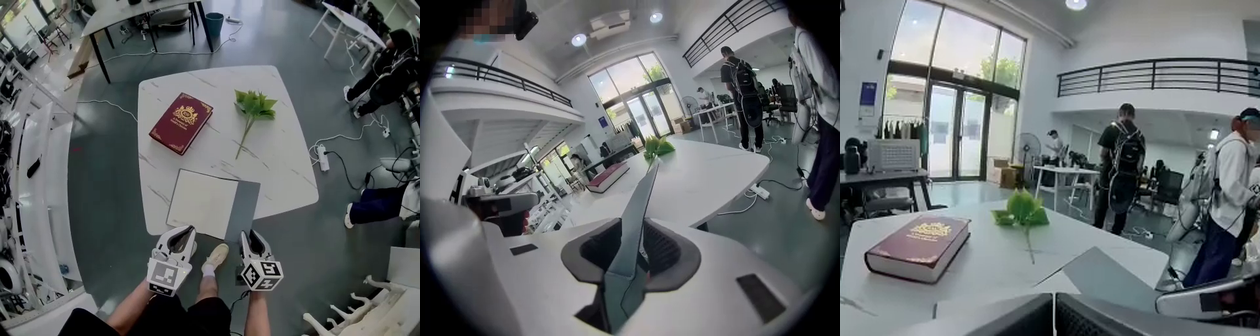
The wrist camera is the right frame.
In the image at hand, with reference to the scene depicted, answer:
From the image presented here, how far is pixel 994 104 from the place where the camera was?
4.978 m

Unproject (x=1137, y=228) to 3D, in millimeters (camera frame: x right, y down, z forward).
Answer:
(1422, 944, 2740)

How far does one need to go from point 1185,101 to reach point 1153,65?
1186 millimetres

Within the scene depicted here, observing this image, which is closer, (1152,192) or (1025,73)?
(1152,192)

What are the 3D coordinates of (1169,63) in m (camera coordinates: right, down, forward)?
(2.754, -2.561, 3.799)

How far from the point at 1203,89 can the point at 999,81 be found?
4914 mm

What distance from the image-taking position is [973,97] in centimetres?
459.2

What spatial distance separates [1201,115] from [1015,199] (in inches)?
182.71

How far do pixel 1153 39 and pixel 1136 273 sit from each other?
5599 millimetres

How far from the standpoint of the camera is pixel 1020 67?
17.503ft

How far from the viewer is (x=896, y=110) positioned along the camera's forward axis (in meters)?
3.286

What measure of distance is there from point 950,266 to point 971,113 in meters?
4.907

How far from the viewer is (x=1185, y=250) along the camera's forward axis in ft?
6.677

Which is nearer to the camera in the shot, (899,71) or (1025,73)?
(899,71)

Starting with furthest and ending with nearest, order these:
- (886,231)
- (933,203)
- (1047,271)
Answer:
(933,203) → (886,231) → (1047,271)

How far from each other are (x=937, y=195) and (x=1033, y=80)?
4.010 m

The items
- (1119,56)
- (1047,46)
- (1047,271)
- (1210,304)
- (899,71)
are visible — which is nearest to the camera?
(1210,304)

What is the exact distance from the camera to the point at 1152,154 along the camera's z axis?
535.4 cm

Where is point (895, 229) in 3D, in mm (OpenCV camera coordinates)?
(-451, 161, 430)

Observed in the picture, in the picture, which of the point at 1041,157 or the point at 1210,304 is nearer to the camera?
the point at 1210,304

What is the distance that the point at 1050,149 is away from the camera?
5528 mm

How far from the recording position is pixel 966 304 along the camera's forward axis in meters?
0.234

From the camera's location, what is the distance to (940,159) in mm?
4174
